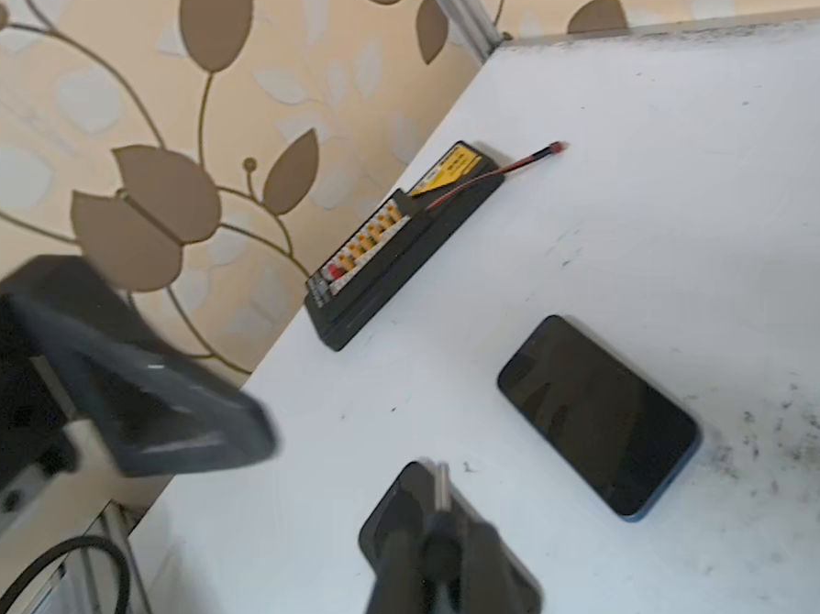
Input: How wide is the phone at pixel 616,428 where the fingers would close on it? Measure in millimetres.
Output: roughly 70 mm
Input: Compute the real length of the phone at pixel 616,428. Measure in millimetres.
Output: It measures roughly 144 mm.
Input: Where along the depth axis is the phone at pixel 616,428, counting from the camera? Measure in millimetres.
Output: I'd estimate 397 mm.
